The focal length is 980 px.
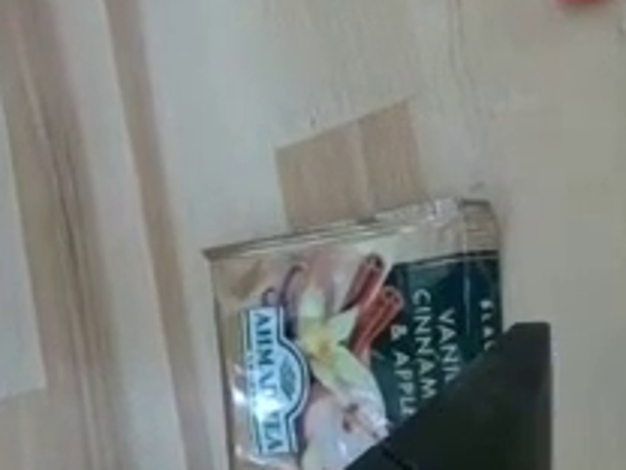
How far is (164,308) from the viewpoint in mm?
257

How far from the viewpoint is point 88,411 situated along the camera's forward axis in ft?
0.894

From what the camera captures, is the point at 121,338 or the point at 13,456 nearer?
the point at 121,338

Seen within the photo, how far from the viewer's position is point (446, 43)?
207 mm

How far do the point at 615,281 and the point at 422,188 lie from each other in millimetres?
48

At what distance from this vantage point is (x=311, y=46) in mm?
230

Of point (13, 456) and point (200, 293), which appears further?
point (13, 456)

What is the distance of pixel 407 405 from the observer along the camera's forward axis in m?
0.208

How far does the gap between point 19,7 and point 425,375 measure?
0.162 meters

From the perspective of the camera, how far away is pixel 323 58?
8.98 inches

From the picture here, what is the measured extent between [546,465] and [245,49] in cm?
17.0

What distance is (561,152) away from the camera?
7.51 inches

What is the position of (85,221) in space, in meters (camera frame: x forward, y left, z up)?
(0.275, 0.056, 0.004)

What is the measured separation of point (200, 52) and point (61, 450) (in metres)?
0.109

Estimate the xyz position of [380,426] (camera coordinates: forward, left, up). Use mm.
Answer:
(213, -15, -41)

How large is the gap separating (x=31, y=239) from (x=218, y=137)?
0.227ft

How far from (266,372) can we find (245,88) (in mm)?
67

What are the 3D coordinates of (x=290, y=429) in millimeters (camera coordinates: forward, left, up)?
(228, 4, -43)

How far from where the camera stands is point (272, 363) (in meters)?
0.230

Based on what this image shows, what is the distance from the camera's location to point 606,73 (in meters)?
0.185
